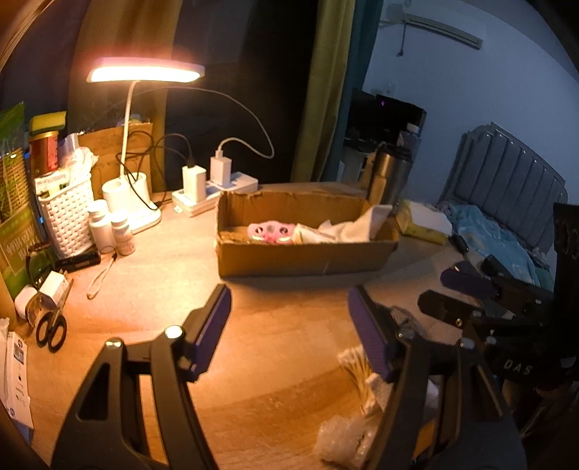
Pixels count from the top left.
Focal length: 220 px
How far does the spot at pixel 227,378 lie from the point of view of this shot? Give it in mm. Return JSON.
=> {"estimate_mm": 176}
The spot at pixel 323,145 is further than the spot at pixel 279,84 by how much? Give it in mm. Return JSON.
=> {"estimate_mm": 212}
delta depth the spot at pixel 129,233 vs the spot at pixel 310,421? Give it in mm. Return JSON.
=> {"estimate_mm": 115}
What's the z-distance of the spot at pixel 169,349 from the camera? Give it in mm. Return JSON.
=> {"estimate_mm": 63}
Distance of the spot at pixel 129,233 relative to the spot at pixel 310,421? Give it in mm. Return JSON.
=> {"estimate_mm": 329}
